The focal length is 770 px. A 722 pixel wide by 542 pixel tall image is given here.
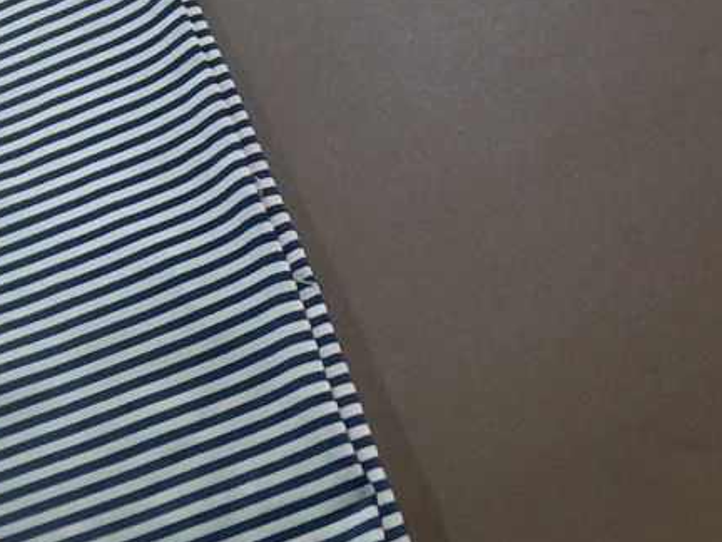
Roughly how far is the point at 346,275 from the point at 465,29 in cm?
8.8

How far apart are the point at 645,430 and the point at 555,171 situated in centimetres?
8.0

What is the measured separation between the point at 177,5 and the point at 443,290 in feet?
0.429

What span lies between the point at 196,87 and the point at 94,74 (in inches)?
1.53

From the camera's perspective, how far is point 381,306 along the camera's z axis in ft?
0.750

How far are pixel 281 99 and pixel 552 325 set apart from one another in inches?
4.43

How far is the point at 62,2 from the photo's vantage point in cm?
27.9

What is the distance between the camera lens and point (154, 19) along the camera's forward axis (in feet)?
0.878

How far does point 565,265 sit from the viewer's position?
0.726ft

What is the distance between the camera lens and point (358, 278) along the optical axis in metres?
0.233

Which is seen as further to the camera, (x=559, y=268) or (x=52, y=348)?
(x=52, y=348)

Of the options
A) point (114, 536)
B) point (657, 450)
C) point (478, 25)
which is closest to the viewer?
point (657, 450)

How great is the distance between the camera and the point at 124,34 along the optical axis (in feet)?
0.885

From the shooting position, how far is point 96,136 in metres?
0.261

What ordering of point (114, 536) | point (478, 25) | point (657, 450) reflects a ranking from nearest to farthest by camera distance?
point (657, 450) → point (114, 536) → point (478, 25)

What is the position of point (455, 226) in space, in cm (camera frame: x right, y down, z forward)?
(2.8, -1.3, 23.1)

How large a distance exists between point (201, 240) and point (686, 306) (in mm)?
145

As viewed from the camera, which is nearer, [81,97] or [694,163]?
[694,163]

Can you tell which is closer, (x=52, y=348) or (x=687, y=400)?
(x=687, y=400)

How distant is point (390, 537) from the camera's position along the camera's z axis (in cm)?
20.3

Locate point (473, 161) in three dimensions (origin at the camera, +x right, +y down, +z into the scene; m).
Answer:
(0.034, -0.033, 0.235)

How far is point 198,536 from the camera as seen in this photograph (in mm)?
218

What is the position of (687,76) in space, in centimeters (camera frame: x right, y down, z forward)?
(9.8, -5.9, 23.0)
